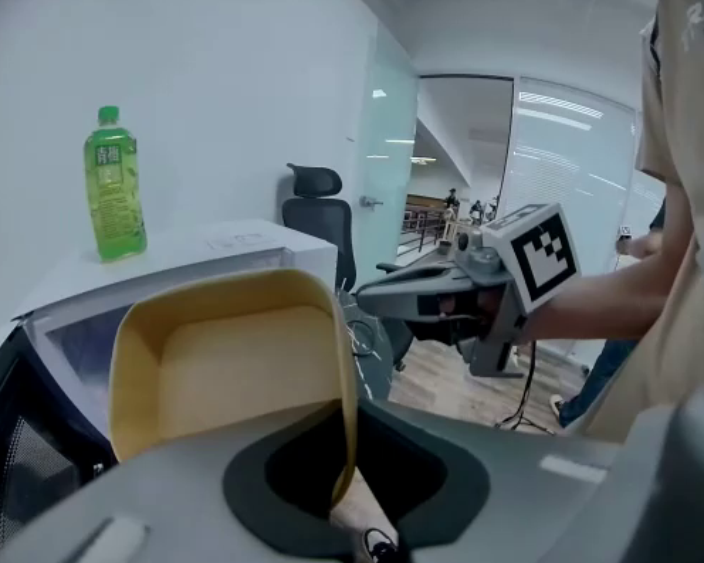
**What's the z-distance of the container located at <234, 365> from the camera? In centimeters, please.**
Approx. 14 centimeters

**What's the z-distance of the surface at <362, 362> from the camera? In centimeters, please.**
Approx. 45 centimeters

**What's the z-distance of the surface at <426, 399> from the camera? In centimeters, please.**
Approx. 116 centimeters

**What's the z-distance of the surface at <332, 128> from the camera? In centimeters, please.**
Approx. 110 centimeters

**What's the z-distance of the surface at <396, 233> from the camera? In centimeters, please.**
Approx. 209 centimeters

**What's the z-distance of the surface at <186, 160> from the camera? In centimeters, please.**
Approx. 60 centimeters

